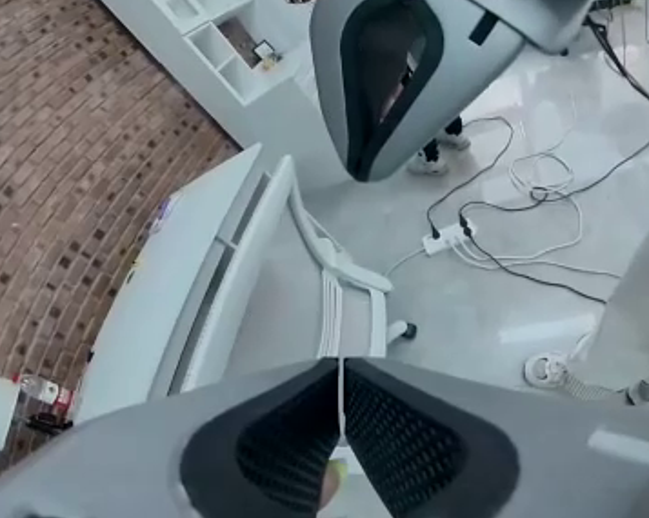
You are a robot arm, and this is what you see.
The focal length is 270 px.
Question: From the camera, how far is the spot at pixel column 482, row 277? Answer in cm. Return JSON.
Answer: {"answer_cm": 93.7}

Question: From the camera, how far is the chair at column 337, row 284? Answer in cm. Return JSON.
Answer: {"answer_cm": 66.9}

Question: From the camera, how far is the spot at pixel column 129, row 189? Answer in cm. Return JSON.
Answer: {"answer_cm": 112.1}

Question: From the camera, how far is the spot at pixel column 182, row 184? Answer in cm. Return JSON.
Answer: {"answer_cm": 135.6}

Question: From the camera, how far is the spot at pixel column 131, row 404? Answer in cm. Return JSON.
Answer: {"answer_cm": 52.1}

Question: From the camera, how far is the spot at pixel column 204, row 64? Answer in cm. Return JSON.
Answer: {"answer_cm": 117.6}

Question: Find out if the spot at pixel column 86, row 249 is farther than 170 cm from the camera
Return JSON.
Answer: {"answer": false}

